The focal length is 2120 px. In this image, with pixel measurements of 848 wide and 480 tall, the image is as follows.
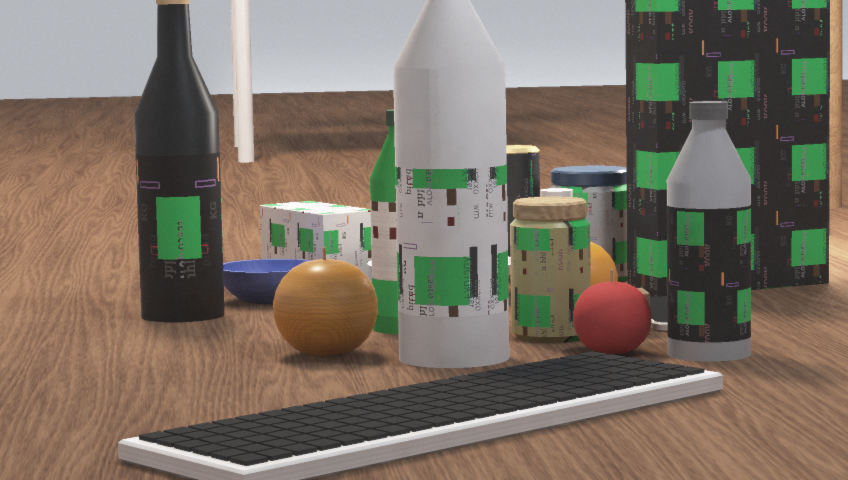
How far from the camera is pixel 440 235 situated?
1635mm

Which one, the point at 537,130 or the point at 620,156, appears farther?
the point at 537,130

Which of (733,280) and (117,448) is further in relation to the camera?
(733,280)

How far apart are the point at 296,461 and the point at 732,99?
870 mm

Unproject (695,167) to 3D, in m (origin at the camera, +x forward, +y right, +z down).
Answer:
(1.646, 0.211, -0.056)

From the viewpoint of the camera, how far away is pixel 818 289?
6.677 feet

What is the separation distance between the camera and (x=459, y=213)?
1633 millimetres

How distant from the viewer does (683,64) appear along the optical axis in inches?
78.05

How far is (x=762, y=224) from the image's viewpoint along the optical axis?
2.036 metres

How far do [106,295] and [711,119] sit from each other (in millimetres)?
706

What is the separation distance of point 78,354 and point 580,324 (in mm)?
414

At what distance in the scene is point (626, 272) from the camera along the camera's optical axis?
6.926 feet

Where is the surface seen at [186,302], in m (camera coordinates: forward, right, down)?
(1.902, -0.213, 0.056)

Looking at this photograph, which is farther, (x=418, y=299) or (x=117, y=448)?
(x=418, y=299)

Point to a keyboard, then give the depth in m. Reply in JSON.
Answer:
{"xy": [415, 419], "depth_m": 1.368}

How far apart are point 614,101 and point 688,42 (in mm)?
3544

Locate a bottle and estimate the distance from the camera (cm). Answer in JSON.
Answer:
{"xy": [709, 243], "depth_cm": 164.3}

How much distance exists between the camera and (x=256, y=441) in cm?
130.7

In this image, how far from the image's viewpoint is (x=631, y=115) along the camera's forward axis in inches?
79.51
